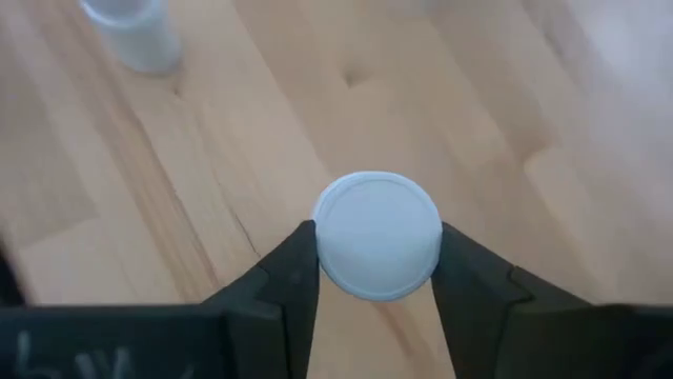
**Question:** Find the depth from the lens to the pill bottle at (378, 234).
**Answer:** 9.4cm

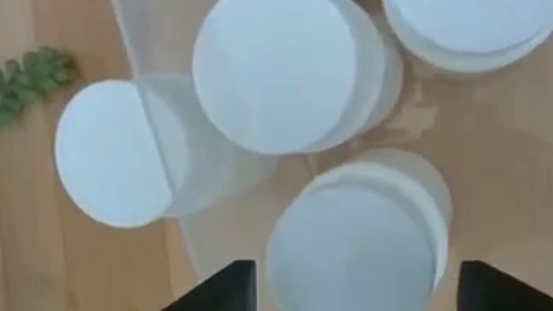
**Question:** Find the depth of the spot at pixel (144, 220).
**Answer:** 13.0cm

